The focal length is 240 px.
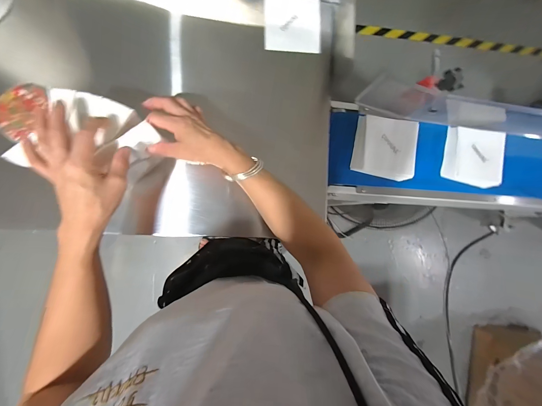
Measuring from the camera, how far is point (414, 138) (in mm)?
509

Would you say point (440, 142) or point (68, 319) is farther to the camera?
point (440, 142)

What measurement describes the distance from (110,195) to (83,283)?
0.114m

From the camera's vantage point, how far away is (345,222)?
138.4cm

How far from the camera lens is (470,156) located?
54.1 centimetres

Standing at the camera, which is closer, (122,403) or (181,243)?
(122,403)

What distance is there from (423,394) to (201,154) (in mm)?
362

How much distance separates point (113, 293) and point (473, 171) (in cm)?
148.7

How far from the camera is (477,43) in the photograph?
5.548ft

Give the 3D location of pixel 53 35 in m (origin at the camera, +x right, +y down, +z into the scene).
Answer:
(-0.479, -0.369, 0.536)

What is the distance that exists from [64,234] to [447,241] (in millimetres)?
1837

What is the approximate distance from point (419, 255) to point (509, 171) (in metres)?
0.775

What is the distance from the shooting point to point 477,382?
137.6 cm

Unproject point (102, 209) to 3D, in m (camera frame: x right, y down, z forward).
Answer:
(-0.207, 0.008, 0.298)

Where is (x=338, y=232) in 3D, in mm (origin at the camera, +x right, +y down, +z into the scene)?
(392, 172, 1404)

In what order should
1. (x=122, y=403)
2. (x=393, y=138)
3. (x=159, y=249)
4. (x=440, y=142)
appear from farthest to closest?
(x=159, y=249) → (x=440, y=142) → (x=393, y=138) → (x=122, y=403)

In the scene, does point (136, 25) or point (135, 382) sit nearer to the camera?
point (135, 382)

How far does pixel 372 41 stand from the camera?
4.990ft

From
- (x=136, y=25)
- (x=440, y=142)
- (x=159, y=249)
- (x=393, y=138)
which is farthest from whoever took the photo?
(x=159, y=249)

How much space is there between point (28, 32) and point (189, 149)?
0.443m

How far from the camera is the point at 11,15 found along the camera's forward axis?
441 millimetres

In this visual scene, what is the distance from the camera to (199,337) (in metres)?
0.232

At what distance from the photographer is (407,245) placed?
4.829ft
